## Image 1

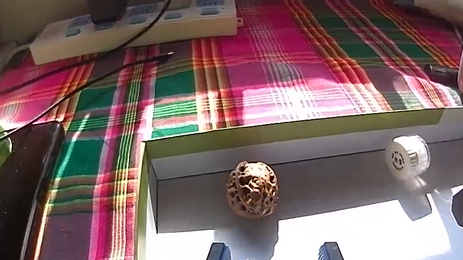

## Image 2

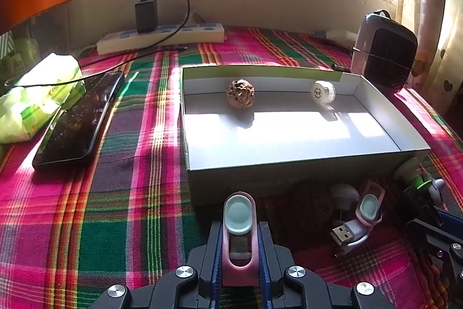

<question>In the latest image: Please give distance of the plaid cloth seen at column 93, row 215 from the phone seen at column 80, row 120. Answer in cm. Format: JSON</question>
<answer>{"value_cm": 11.2}</answer>
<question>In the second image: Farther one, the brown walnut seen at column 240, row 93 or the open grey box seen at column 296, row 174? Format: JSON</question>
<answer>{"value": "brown walnut"}</answer>
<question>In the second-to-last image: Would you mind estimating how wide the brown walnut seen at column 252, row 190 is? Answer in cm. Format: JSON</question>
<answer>{"value_cm": 2.8}</answer>
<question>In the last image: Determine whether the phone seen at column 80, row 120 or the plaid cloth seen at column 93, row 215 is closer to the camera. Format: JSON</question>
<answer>{"value": "plaid cloth"}</answer>
